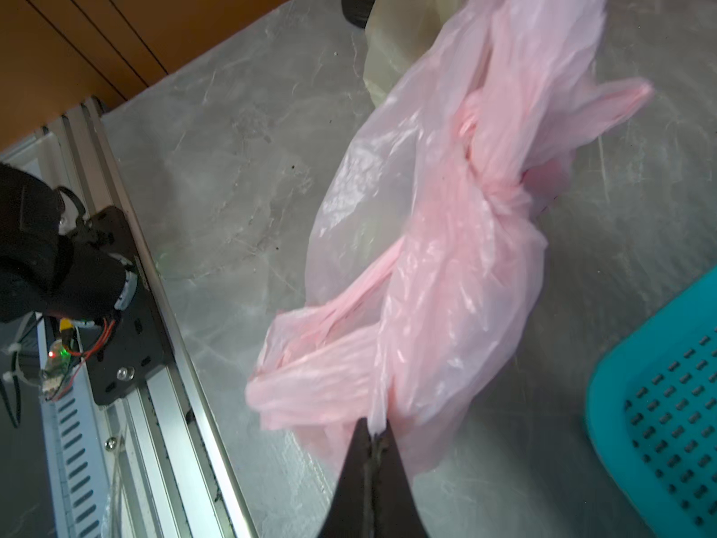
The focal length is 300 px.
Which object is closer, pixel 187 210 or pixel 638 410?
pixel 638 410

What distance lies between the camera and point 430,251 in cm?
9.1

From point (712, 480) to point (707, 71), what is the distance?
35.6cm

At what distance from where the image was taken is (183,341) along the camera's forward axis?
294mm

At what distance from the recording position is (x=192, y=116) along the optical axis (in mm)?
408

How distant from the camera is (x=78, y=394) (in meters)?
0.294

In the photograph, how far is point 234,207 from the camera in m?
0.339

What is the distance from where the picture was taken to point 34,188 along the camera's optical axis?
23.7 centimetres

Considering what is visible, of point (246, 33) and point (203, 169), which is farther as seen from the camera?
point (246, 33)

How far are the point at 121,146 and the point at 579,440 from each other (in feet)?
1.881

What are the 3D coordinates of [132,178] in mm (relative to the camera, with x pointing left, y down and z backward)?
(277, -105, -386)

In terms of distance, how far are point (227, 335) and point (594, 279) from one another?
12.75 inches

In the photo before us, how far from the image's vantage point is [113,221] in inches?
13.88

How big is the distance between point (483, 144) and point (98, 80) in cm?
58.6

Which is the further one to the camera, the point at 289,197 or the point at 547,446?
the point at 289,197

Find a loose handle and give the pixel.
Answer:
[613,107]

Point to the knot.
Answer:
(503, 193)

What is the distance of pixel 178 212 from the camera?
1.155 feet

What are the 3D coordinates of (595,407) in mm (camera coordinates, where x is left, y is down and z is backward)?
(-101, 55, -123)
